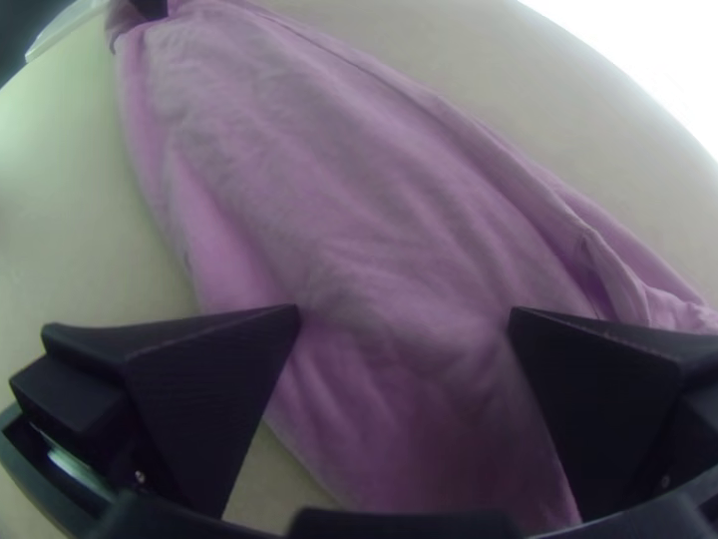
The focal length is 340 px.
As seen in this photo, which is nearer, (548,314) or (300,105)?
(548,314)

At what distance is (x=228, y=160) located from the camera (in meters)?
0.123

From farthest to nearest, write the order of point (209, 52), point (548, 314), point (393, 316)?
point (209, 52) → point (393, 316) → point (548, 314)

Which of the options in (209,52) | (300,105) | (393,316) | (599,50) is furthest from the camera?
(599,50)

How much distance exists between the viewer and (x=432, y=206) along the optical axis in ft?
0.376

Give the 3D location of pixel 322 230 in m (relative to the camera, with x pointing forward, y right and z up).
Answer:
(0.112, -0.012, 0.013)

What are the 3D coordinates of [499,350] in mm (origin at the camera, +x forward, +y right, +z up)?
(96, 42, -26)

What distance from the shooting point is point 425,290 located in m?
0.105

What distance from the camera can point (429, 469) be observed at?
0.284 feet

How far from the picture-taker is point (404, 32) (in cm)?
17.4

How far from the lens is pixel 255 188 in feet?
0.387

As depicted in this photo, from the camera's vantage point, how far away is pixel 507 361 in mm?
95

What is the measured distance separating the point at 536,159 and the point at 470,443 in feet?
0.405

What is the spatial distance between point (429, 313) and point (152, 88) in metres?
0.180

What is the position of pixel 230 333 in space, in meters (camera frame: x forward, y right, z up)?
(0.070, -0.028, -0.014)

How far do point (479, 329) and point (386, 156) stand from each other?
70 mm

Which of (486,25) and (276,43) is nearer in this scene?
(276,43)

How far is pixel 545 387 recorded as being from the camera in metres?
0.077

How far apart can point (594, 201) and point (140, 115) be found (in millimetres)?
221

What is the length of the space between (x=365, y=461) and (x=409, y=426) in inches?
0.65

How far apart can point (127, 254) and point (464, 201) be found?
0.450 ft

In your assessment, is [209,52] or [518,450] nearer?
[518,450]

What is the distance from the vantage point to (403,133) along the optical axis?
0.127 meters
